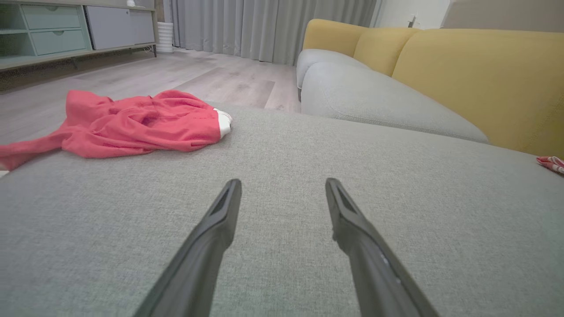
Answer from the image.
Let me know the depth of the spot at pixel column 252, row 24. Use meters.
3.300 meters.
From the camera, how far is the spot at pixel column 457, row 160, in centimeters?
It's about 34.3 centimeters away.
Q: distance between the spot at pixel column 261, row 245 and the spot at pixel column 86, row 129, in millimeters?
The distance is about 267 millimeters.
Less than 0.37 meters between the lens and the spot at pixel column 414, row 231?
Yes
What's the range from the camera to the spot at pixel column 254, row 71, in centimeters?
The spot at pixel column 254, row 71 sits about 268.9 centimeters away.
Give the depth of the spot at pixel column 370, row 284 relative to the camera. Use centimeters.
6.3 centimeters or so.
